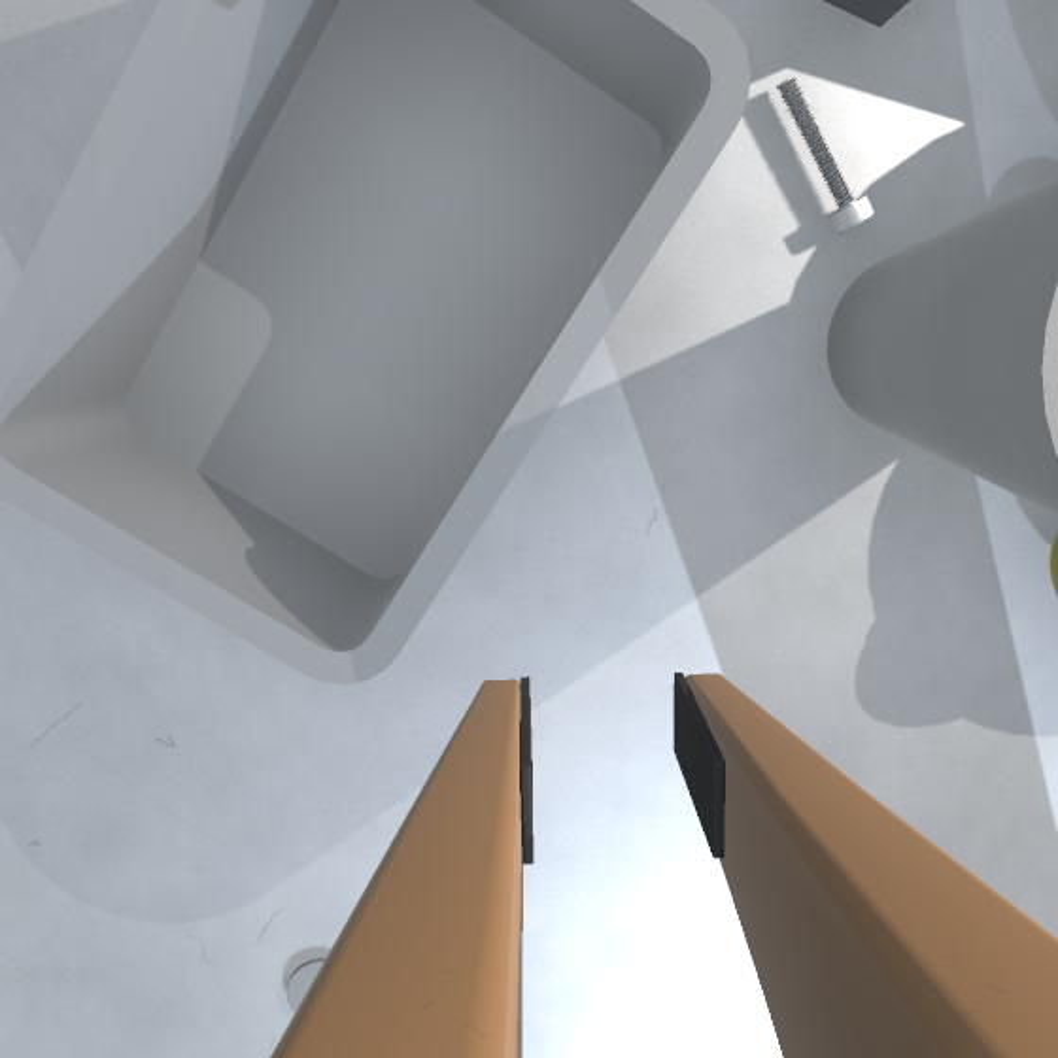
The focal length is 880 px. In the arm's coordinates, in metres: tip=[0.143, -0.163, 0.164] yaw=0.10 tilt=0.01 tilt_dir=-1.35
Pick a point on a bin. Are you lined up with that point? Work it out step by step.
Bin: pixel (342, 290)
Where the gripper would land: (570, 557)
Offset right in the picture ~ -0.054 m
Offset up in the picture ~ 0.071 m
Picture right, in the arm's axes = (cos(yaw), sin(yaw)) = (cos(0.10), sin(0.10)) = (0.995, 0.100)
Picture up, in the arm's axes = (-sin(yaw), cos(yaw)) = (-0.100, 0.995)
Move = offset right * picture right + offset up * picture up = -0.054 * (0.995, 0.100) + 0.071 * (-0.100, 0.995) = (-0.061, 0.065) m
Target = tip + move = (0.143, -0.163) + (-0.061, 0.065) = (0.082, -0.098) m
Length of the move = sqrt((-0.061)**2 + 0.065**2) = 0.089 m
Lined up (within 0.02 m)? 0.089 >= 0.02, so no
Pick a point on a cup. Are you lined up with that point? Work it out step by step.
Cup: pixel (964, 344)
Where the gripper would land: (570, 557)
Offset right in the picture ~ 0.060 m
Offset up in the picture ~ 0.053 m
Picture right, in the arm's axes = (cos(yaw), sin(yaw)) = (cos(0.10), sin(0.10)) = (0.995, 0.100)
Picture up, in the arm's axes = (-sin(yaw), cos(yaw)) = (-0.100, 0.995)
Move = offset right * picture right + offset up * picture up = 0.060 * (0.995, 0.100) + 0.053 * (-0.100, 0.995) = (0.054, 0.059) m
Target = tip + move = (0.143, -0.163) + (0.054, 0.059) = (0.197, -0.104) m
Length of the move = sqrt(0.054**2 + 0.059**2) = 0.080 m
Lined up (within 0.02 m)? 0.080 >= 0.02, so no
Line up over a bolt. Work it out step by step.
Bolt: pixel (828, 167)
Where the gripper would land: (570, 557)
Offset right in the picture ~ 0.064 m
Offset up in the picture ~ 0.095 m
Picture right, in the arm's axes = (cos(yaw), sin(yaw)) = (cos(0.10), sin(0.10)) = (0.995, 0.100)
Picture up, in the arm's axes = (-sin(yaw), cos(yaw)) = (-0.100, 0.995)
Move = offset right * picture right + offset up * picture up = 0.064 * (0.995, 0.100) + 0.095 * (-0.100, 0.995) = (0.054, 0.101) m
Target = tip + move = (0.143, -0.163) + (0.054, 0.101) = (0.197, -0.062) m
Length of the move = sqrt(0.054**2 + 0.101**2) = 0.115 m
Lined up before moving (within 0.02 m)? 0.115 >= 0.02, so no
